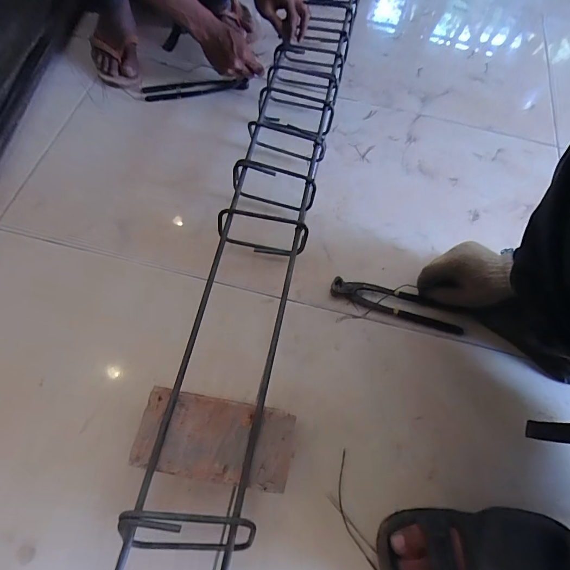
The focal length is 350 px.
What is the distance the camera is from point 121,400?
0.502m

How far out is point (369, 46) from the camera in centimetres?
65.7

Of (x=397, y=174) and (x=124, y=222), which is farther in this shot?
(x=397, y=174)

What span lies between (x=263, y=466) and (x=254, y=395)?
0.133 meters

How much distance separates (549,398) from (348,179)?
0.507m

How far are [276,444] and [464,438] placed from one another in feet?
0.961

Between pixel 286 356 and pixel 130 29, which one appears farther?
pixel 130 29

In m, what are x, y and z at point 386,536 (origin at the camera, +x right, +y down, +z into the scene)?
(0.129, 0.318, 0.438)

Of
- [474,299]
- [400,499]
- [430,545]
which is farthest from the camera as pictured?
[474,299]

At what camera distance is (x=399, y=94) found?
2.872 feet

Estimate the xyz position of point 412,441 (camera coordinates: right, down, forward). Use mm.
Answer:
(187, 229, 507)

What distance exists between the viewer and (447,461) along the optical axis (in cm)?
49.4

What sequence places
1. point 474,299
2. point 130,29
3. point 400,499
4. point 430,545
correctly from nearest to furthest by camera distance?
1. point 430,545
2. point 400,499
3. point 474,299
4. point 130,29

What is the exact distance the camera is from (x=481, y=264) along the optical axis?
52.9 centimetres

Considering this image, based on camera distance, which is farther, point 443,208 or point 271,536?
point 443,208

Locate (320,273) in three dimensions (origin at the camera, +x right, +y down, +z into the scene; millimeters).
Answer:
(61, -20, 599)

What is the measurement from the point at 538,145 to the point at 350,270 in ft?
1.969

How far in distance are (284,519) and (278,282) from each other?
1.093ft

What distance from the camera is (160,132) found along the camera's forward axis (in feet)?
2.172

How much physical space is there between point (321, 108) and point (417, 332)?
49.8 cm

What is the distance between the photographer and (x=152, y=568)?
0.405m

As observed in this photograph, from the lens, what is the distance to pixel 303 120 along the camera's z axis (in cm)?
77.1

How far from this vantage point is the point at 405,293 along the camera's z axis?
0.589 metres
